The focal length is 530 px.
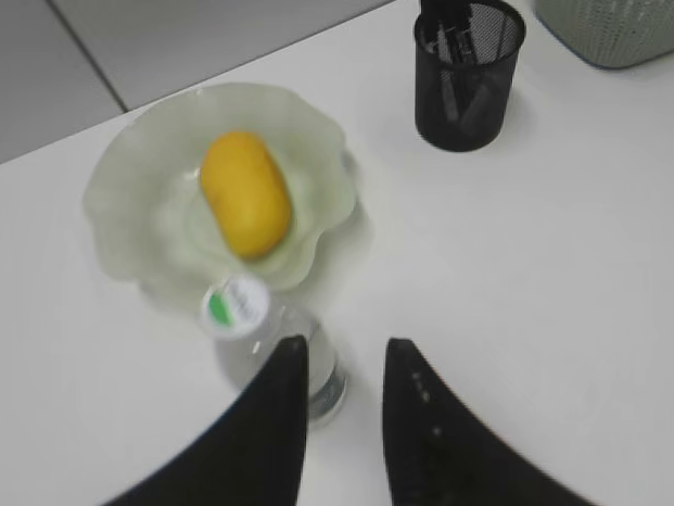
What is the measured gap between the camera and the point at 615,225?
407 millimetres

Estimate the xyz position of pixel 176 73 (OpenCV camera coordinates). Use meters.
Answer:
(-0.156, -0.174, 0.514)

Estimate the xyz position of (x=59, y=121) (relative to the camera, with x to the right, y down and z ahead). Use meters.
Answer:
(-0.262, -0.124, 0.502)

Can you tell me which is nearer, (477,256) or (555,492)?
(555,492)

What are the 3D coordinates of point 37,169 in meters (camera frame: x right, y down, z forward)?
(-0.281, -0.078, 0.501)

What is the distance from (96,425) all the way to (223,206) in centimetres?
17.9

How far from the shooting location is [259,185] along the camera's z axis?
0.40 metres

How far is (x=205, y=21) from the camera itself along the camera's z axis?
483mm

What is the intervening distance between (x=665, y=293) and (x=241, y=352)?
0.31m

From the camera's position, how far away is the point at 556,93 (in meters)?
0.47

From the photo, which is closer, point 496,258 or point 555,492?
point 555,492

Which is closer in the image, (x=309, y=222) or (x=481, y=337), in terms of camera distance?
(x=481, y=337)

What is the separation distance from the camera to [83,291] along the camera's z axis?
43.6 centimetres

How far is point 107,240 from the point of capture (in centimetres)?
40.3

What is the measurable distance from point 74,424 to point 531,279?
0.35 m

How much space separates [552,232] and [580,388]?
0.12 m

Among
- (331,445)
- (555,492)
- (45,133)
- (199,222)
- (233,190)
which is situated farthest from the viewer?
(45,133)

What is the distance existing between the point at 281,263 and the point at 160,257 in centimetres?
9.6

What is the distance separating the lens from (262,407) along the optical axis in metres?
0.09

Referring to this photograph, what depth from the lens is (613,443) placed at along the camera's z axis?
34.2 centimetres

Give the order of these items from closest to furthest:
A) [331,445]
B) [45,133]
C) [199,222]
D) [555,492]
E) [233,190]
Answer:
[555,492], [331,445], [233,190], [199,222], [45,133]

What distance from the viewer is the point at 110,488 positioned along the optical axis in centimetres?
36.6

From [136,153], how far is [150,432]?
22.0cm
